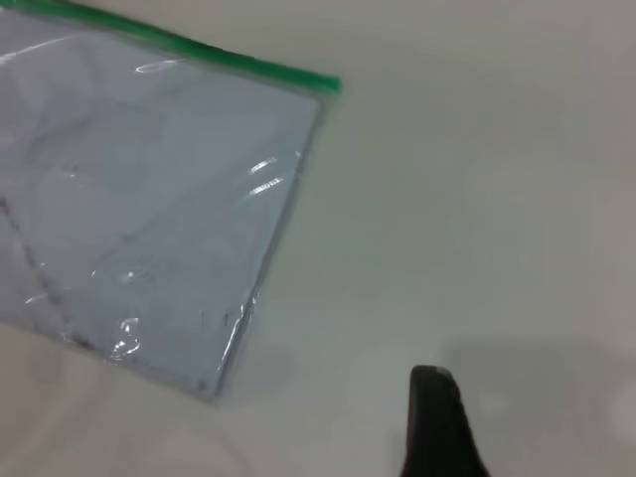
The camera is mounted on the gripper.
nearer item, point (485, 430) vs the bag at (149, 200):
point (485, 430)
straight-line distance the bag at (149, 200) to point (485, 430) (cm):
27
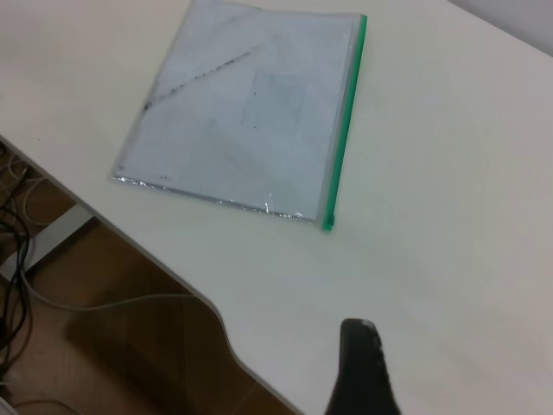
nearer item, the zipper at (328, 224) vs point (420, 94):
zipper at (328, 224)
straight-line distance the bag at (242, 103) to the zipper at (328, 224) (cm):
19
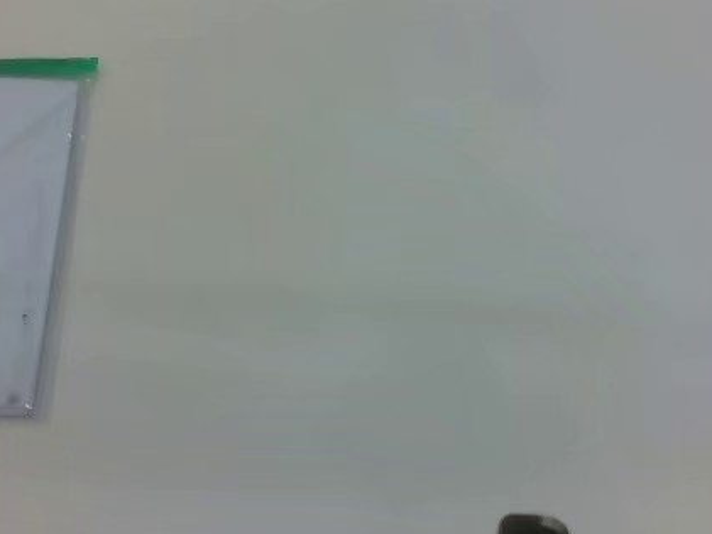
nearer item, point (327, 487) vs point (261, 87):
point (327, 487)
straight-line distance point (279, 110) to point (92, 480) (cm):
25
